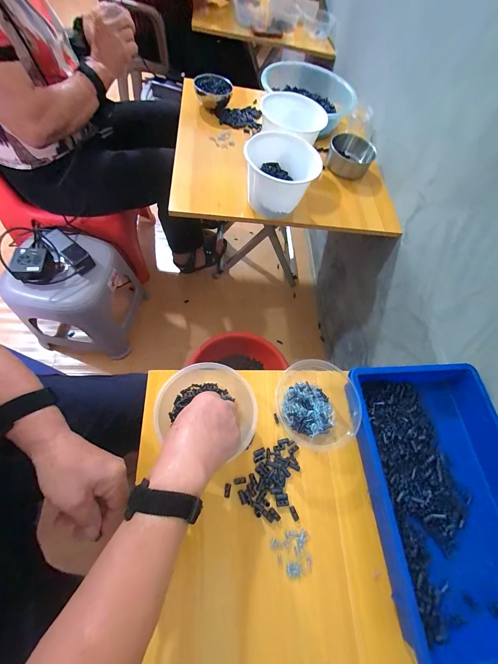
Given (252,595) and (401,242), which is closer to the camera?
(252,595)

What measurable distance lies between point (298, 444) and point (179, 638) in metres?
0.274

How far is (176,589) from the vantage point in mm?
334

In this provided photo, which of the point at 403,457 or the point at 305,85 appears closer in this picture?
the point at 403,457

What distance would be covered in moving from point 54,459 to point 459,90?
936 millimetres

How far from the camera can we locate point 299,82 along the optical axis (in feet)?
2.804

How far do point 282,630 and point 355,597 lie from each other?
0.349ft

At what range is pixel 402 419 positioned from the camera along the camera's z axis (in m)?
0.447

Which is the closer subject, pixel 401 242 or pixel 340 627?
pixel 340 627

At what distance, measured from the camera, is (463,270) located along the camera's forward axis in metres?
0.512

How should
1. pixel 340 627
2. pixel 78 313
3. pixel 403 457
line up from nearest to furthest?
pixel 340 627 < pixel 403 457 < pixel 78 313

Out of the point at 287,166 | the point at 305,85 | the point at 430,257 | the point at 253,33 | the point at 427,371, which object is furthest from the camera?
the point at 253,33

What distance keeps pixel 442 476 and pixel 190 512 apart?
408 millimetres

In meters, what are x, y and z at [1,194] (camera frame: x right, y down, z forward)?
(-0.720, -0.400, 0.760)

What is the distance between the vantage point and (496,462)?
428mm

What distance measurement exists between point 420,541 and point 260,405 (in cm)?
29.7

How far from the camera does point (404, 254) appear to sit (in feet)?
2.230

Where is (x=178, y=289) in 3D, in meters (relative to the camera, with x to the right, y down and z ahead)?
(-0.290, -0.174, 1.077)

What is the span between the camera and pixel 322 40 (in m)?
1.234

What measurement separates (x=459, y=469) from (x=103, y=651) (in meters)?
0.509

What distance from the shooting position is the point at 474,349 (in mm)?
481

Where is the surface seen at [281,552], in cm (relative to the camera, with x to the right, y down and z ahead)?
(4.5, 30.6, 36.1)

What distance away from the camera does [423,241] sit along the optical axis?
0.623 meters
